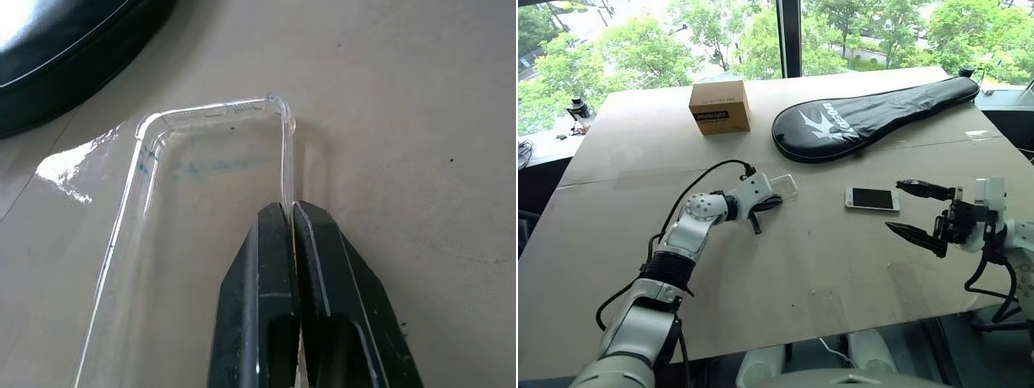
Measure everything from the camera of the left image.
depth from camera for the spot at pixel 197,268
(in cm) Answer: The range from the camera to the spot at pixel 197,268 is 10 cm.
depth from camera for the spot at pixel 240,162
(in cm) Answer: The range from the camera to the spot at pixel 240,162 is 13 cm.
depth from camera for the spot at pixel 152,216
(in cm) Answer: The range from the camera to the spot at pixel 152,216 is 12 cm.
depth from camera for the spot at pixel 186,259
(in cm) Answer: The range from the camera to the spot at pixel 186,259 is 10 cm.
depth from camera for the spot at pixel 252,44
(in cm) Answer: The range from the camera to the spot at pixel 252,44 is 13 cm.
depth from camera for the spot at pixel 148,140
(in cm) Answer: The range from the camera to the spot at pixel 148,140 is 14 cm.
